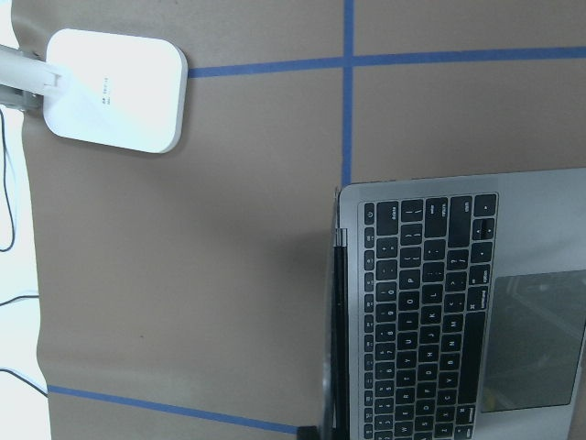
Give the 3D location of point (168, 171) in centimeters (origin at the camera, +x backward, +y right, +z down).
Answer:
(-48.8, -14.2, -5.7)

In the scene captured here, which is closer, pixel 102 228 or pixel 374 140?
pixel 374 140

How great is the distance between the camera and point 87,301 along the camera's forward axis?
1.772 ft

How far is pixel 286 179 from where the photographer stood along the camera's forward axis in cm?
45.2

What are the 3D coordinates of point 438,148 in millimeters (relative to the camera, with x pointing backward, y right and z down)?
(-404, 138, -69)

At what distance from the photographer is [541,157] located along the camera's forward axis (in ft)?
1.256

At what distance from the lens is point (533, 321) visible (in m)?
0.388

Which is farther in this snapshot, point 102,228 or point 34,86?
point 102,228

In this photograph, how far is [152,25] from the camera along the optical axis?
1.548 feet

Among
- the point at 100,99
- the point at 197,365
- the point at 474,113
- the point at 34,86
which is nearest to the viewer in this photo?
the point at 474,113

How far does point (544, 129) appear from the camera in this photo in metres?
0.381

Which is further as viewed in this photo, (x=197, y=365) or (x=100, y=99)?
(x=197, y=365)

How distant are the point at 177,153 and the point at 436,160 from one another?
280 mm

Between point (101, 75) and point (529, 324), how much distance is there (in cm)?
51.0

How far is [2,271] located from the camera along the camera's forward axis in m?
0.736

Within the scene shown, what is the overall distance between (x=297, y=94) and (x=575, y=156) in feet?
0.870

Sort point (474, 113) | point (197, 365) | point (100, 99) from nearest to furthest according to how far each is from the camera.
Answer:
point (474, 113) → point (100, 99) → point (197, 365)

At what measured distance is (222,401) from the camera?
1.661 feet

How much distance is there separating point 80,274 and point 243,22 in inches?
14.29

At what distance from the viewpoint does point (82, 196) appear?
52.2 cm

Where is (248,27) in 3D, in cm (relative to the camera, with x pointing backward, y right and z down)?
(-44.4, -4.6, -20.2)

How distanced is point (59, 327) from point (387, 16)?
1.779 feet

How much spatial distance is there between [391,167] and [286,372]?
25.4 centimetres
